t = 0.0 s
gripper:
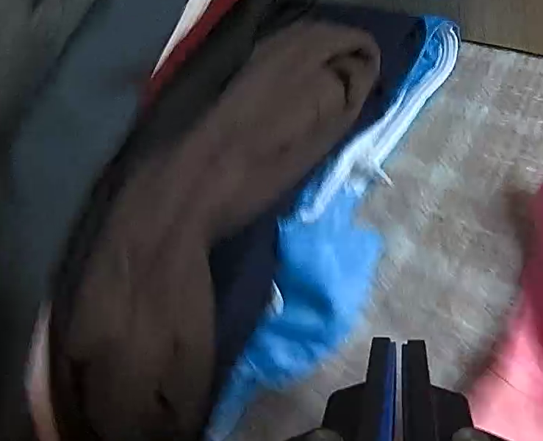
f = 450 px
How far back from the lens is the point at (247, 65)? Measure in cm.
The point at (247, 65) sits about 16.7 centimeters away.
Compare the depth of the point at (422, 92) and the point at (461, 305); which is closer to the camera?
The nearer one is the point at (461, 305).
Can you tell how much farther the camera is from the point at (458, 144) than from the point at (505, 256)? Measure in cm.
Around 3.9 centimeters deeper.
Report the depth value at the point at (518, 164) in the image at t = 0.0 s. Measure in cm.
Close to 19.4 centimeters.
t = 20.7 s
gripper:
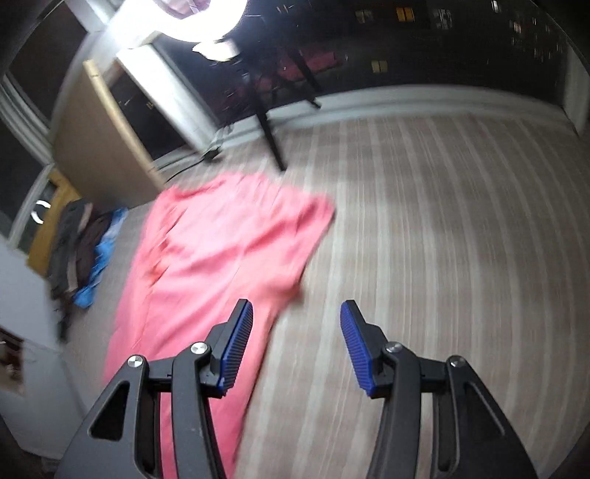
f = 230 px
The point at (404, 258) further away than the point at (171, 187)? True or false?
false
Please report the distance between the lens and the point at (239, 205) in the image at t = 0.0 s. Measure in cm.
Somewhere near 16.3 centimeters.
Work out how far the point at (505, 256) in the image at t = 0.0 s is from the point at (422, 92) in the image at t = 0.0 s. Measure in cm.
It's about 9.6 centimeters.
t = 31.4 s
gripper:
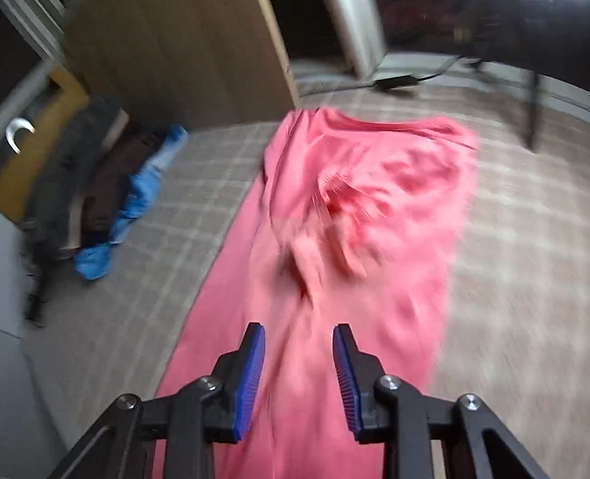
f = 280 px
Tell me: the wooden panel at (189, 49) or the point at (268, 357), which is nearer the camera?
That would be the point at (268, 357).
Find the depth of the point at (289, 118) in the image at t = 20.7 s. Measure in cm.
Around 40.7 centimeters.
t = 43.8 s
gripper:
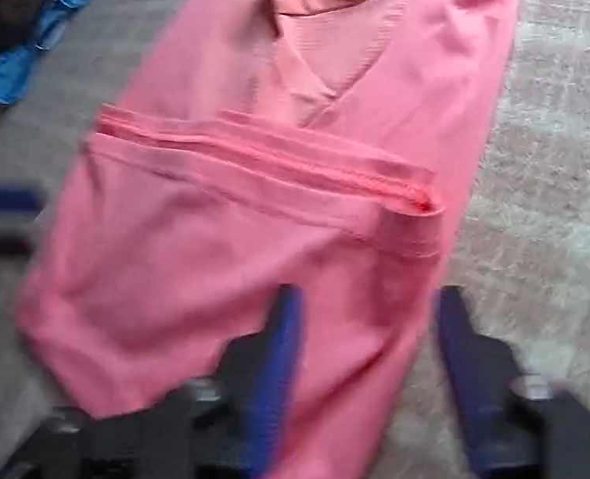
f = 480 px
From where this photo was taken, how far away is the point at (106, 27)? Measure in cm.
I'd estimate 41.7 centimeters.
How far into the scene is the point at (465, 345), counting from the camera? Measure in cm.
The point at (465, 345) sits about 9.3 centimeters away.
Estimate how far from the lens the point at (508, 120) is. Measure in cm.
It's about 18.4 centimeters away.
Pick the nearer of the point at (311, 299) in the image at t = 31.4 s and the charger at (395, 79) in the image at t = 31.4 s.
The point at (311, 299) in the image at t = 31.4 s is nearer.
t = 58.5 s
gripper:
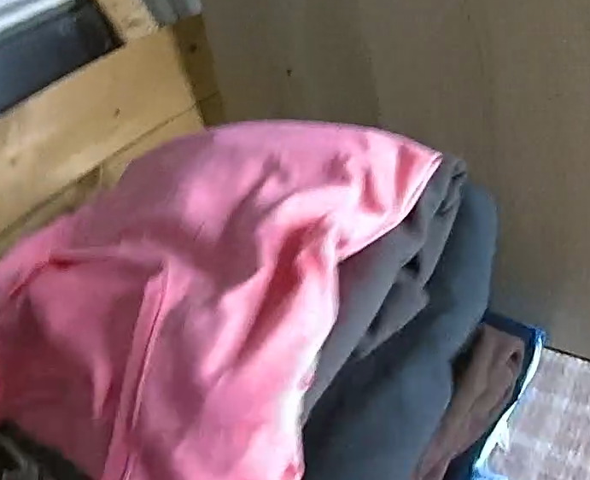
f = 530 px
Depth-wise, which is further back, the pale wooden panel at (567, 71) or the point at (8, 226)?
The point at (8, 226) is further.
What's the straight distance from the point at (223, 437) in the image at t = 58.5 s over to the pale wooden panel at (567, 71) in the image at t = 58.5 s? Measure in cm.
My estimate is 30.6 centimeters.
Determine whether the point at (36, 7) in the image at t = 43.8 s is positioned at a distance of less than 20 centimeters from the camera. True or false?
false
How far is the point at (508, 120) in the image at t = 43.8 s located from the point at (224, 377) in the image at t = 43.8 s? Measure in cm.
16.0 centimeters or so.
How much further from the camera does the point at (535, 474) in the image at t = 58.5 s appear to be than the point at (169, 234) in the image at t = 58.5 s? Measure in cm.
Just about 6.6 centimeters.
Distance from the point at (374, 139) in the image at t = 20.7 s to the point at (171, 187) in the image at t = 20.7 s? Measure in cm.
They're about 42.9 centimeters apart.
